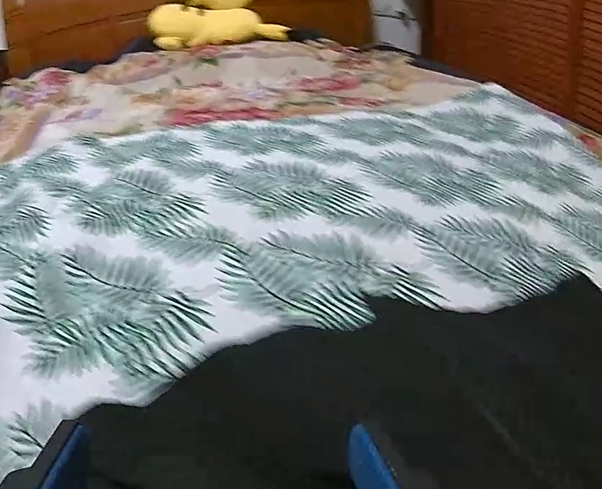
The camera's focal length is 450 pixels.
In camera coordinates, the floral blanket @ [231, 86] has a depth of 110.0 centimeters.
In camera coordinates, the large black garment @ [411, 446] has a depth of 22.8 centimeters.
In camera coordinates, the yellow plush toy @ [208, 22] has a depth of 134.9 centimeters.
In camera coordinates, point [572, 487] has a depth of 20.3 centimeters.
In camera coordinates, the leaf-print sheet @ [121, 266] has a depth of 39.4 centimeters.
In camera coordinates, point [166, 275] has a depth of 38.3 centimeters.
